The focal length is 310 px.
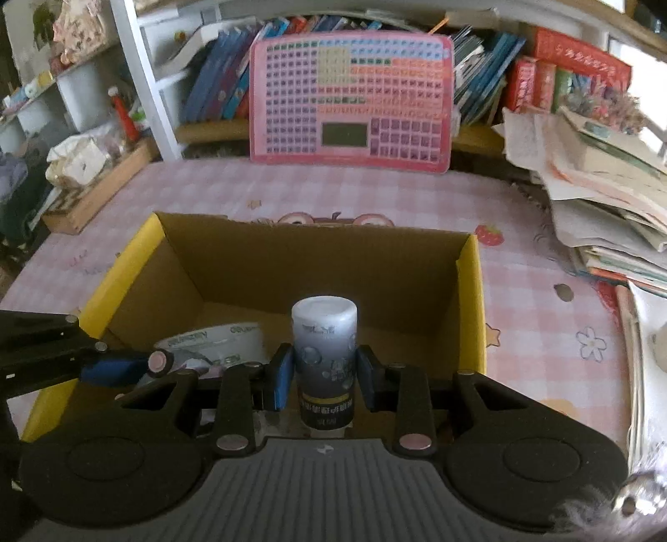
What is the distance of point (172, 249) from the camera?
0.25 metres

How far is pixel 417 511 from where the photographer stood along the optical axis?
1.45 inches

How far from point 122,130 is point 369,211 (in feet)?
1.93

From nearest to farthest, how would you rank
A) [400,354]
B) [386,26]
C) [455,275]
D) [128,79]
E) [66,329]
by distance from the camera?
[66,329] < [455,275] < [400,354] < [386,26] < [128,79]

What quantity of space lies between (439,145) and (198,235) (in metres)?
0.35

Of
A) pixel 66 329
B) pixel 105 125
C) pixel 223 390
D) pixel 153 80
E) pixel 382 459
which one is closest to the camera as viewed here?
pixel 382 459

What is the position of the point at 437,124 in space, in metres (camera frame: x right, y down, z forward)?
(0.163, -0.218, 0.383)

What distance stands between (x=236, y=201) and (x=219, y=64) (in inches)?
11.88

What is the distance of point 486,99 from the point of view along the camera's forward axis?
0.39 meters

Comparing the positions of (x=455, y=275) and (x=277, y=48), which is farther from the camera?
(x=277, y=48)

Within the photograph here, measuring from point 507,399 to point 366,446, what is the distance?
0.04 metres

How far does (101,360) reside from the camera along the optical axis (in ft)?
0.37

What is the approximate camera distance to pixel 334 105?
410mm

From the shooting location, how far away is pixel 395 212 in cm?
36.9

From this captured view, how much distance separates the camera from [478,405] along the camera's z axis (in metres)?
0.06

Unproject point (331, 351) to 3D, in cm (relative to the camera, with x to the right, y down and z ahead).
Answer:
(0.4, 3.0, 12.7)

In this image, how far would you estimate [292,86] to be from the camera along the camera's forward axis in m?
0.41

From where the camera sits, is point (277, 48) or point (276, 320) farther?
point (277, 48)

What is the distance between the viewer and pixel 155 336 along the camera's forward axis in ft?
0.77

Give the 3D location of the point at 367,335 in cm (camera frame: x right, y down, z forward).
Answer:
(3.9, 4.9, 26.5)

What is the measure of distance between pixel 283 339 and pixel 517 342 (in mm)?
215

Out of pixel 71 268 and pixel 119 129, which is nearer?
pixel 71 268

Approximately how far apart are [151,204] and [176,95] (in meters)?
0.26
